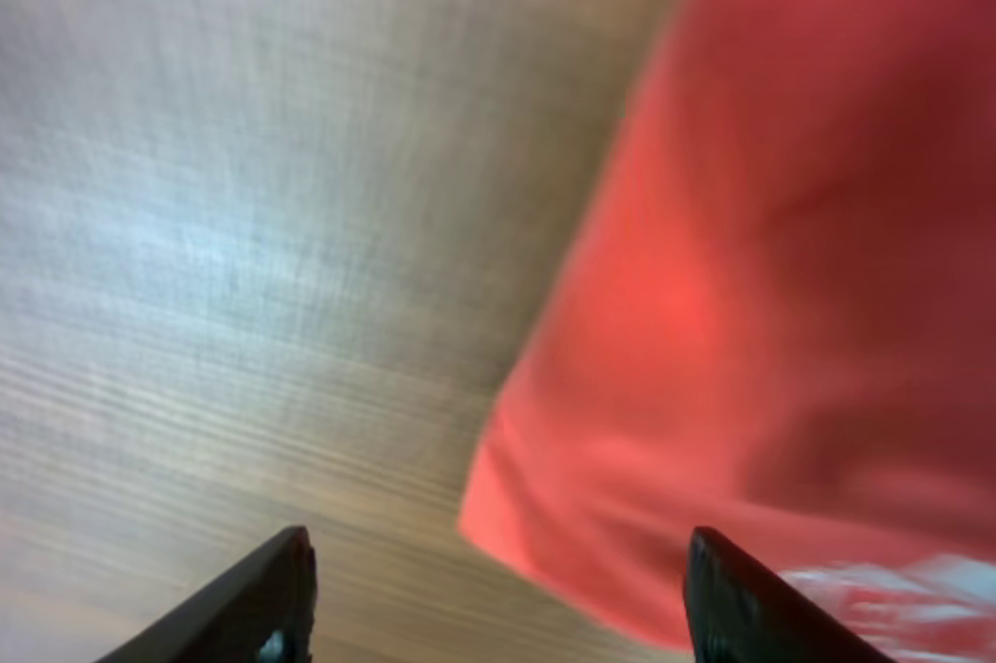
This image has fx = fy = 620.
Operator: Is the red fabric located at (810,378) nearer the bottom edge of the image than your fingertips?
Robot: no
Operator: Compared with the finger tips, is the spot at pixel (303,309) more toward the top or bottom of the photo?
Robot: top
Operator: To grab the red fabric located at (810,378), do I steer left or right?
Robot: right
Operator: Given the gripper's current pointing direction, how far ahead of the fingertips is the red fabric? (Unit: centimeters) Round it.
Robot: 5
